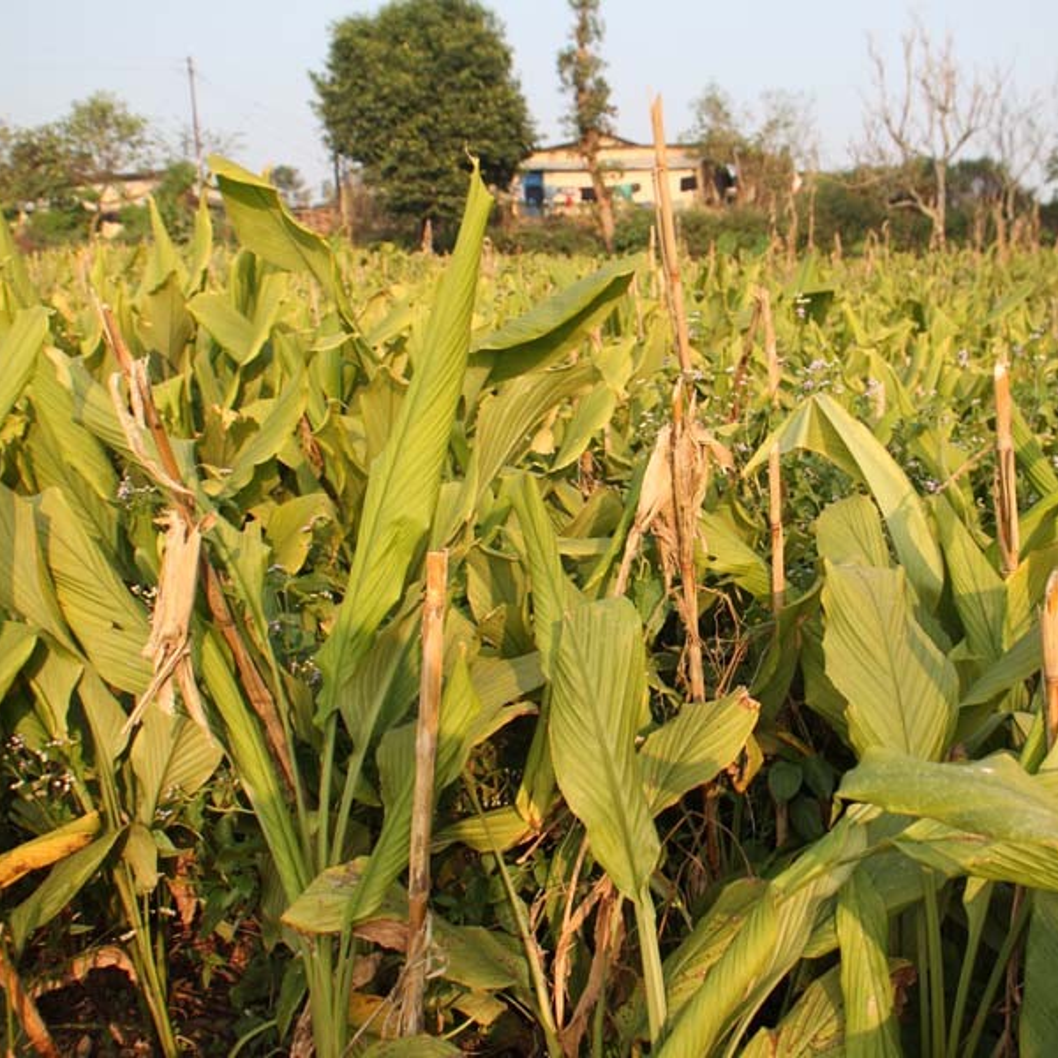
What is the distance between the camera and the plant stem at pixel <424, 787> (centimetres)? Return JSON. -> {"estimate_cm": 133}
which one is more distant pixel <921, 785> or pixel <584, 667>
Return JSON. -> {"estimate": "pixel <584, 667>"}
Estimate how far from the lens the broad green leaf at pixel <409, 459> is. (Unit: centimetres) Return JSON. -> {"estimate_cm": 150}
distance camera pixel <216, 845>
(Unit: centimetres) Return JSON. -> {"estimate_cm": 179}
